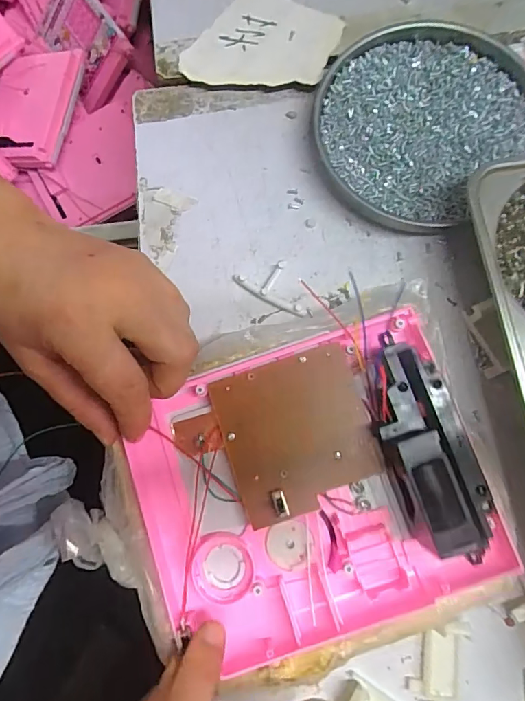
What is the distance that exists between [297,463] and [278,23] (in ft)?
0.952

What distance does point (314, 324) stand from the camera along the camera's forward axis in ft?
0.831

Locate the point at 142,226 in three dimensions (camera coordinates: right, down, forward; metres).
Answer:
(-0.080, -0.082, 0.299)

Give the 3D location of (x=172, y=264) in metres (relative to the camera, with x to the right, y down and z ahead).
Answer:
(-0.059, -0.056, 0.297)

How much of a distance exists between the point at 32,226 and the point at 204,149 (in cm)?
13.2

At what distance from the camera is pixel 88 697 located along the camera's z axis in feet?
1.035

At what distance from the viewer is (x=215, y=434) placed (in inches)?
9.81

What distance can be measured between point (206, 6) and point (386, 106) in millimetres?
148

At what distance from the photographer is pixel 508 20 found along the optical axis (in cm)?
30.7

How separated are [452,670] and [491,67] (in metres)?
0.351

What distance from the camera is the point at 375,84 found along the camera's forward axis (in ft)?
0.974

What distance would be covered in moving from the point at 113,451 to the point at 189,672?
0.101m

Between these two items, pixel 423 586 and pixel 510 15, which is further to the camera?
pixel 510 15

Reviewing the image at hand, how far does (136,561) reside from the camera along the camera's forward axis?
24.2cm

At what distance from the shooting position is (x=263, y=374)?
24.8 cm

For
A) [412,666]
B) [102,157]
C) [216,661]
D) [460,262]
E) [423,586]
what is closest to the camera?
[216,661]

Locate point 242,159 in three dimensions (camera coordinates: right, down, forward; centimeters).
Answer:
(-1.4, -12.9, 30.4)

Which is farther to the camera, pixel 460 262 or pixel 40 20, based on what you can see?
pixel 40 20

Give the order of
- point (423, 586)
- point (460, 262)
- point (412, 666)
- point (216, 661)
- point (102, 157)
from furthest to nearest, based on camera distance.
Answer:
point (102, 157)
point (460, 262)
point (412, 666)
point (423, 586)
point (216, 661)

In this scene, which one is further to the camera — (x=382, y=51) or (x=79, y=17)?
(x=79, y=17)

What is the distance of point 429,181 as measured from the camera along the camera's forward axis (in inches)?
11.60

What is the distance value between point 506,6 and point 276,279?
246 mm

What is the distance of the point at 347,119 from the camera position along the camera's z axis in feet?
0.972
